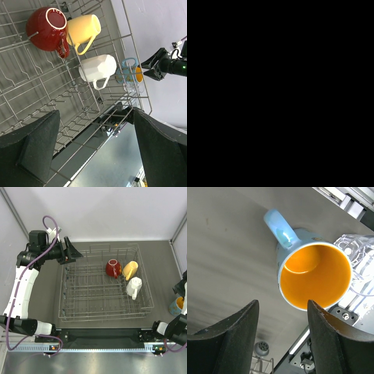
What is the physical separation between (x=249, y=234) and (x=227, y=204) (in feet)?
0.17

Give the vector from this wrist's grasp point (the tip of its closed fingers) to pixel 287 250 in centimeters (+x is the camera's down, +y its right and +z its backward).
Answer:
(-5.3, 0.6, -1.2)

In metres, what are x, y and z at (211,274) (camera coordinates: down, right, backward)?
(-0.011, -0.124, -0.279)

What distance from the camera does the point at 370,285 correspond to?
0.30m

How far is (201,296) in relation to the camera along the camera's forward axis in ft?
0.98

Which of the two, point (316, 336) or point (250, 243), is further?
point (250, 243)

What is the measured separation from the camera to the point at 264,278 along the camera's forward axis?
28.8 centimetres

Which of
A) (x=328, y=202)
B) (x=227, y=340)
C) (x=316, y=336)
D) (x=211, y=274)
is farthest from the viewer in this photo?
(x=211, y=274)

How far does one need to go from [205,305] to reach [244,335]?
24.8 centimetres

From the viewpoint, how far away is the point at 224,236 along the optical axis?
0.829ft

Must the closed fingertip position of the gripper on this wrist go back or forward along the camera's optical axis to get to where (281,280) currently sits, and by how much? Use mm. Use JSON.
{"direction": "forward", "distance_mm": 31}

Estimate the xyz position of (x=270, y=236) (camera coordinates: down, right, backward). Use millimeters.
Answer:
(-73, -16, -256)

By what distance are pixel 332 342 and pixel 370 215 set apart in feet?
0.92

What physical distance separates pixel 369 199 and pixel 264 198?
196mm

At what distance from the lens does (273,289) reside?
0.981 feet

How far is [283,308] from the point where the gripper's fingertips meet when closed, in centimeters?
17.4

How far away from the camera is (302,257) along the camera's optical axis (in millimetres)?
267

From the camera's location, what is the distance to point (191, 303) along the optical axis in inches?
11.95

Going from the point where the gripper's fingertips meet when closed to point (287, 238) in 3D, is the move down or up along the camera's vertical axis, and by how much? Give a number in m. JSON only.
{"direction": "up", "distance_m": 0.065}

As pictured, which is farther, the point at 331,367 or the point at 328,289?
the point at 328,289

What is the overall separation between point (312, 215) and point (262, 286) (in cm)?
15.3

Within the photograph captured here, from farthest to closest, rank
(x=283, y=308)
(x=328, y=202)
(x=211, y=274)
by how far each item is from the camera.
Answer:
1. (x=283, y=308)
2. (x=211, y=274)
3. (x=328, y=202)

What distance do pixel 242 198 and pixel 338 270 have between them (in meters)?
0.18

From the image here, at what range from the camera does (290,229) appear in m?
0.16

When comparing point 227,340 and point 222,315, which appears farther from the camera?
point 222,315

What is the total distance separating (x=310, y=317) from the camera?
127mm

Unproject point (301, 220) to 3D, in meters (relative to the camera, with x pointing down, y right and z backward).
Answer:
(-0.099, 0.035, -0.248)
